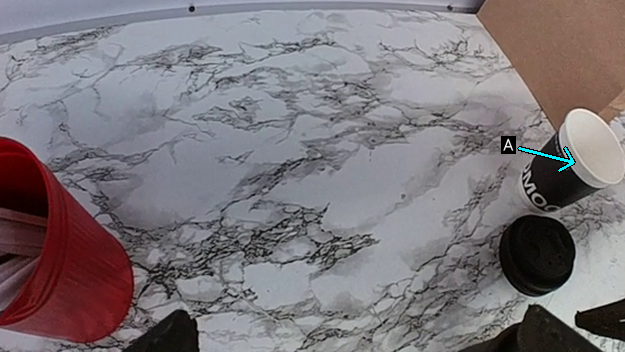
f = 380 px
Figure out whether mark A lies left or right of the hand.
Right.

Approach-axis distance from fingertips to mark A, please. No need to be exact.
22 cm.

